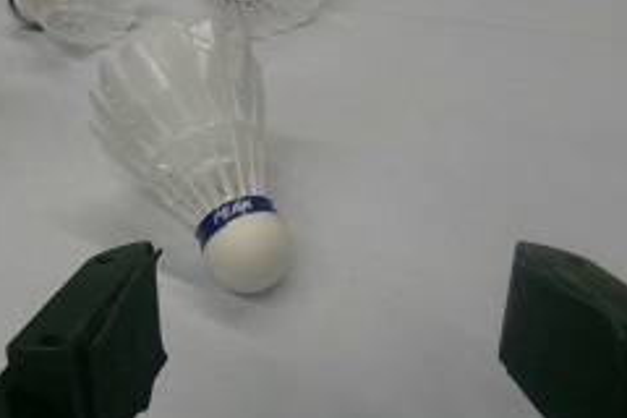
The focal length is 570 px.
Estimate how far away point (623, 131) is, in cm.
20.8
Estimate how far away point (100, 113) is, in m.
0.18
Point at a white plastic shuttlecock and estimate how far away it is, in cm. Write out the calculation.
Pixel: (178, 100)
Endpoints: (165, 24), (204, 259)
Size in the image = √((204 − 165)² + (259 − 24)²) = 238 px
Physical size ≈ 7.3 cm
Depth = focal length × physical size / size in the image = 570 × 7.3 / 238 = 17.5 cm
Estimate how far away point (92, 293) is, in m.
0.08
